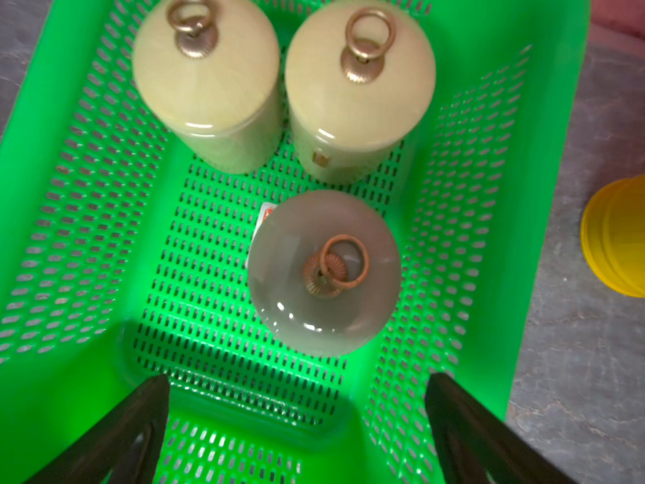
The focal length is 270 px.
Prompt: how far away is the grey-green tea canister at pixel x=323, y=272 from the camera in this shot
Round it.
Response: approx. 13cm

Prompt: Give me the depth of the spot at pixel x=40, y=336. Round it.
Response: approx. 15cm

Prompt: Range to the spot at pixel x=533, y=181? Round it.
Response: approx. 15cm

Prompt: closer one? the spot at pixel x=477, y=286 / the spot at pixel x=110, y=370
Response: the spot at pixel x=477, y=286

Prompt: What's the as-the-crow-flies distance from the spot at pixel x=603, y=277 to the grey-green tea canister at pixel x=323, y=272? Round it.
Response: approx. 25cm

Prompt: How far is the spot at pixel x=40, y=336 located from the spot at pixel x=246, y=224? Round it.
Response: approx. 15cm

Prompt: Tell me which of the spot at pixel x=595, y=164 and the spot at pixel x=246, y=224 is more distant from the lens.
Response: the spot at pixel x=595, y=164

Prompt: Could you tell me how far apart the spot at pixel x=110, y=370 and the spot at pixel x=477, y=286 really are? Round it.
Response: approx. 26cm

